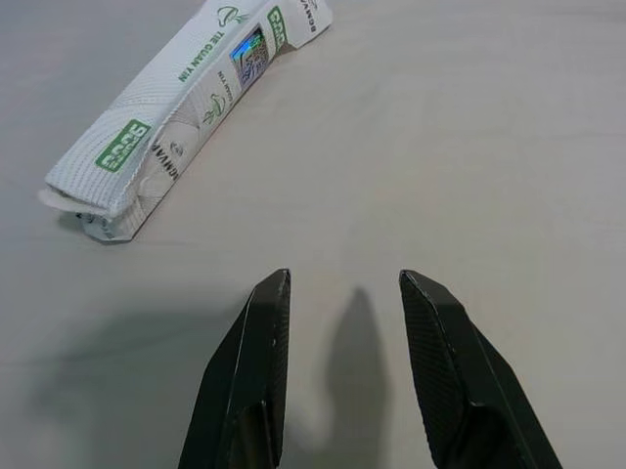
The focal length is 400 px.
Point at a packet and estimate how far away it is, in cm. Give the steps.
Pixel: (187, 117)
Edge pixels: (145, 66), (214, 129)
Size in the image = √((214 - 145)² + (129 - 66)²) = 93 px
Actual size ≈ 4.1 cm
Depth = focal length × actual size / size in the image = 400 × 4.1 / 93 = 17.6 cm
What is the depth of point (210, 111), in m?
0.18
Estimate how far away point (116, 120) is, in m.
0.16
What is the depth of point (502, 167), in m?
0.17
